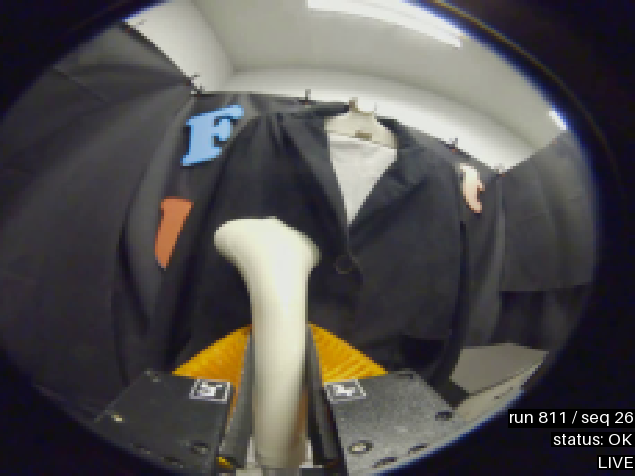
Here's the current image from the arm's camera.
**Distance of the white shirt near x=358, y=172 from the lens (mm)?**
285 millimetres.

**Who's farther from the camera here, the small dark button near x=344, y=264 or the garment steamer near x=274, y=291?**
The small dark button.

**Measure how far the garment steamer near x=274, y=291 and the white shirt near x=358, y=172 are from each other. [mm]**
233 millimetres.

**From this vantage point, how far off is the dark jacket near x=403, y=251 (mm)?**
253 millimetres.

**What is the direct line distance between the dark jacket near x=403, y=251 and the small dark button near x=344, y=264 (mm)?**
85 millimetres.

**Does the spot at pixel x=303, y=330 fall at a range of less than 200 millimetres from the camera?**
Yes.

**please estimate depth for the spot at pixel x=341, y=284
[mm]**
225 millimetres.

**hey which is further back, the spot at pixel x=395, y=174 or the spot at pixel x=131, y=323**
The spot at pixel x=131, y=323.

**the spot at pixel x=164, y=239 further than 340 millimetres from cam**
Yes.

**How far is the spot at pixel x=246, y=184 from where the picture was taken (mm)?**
251 millimetres.

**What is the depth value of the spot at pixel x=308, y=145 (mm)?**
253 millimetres.

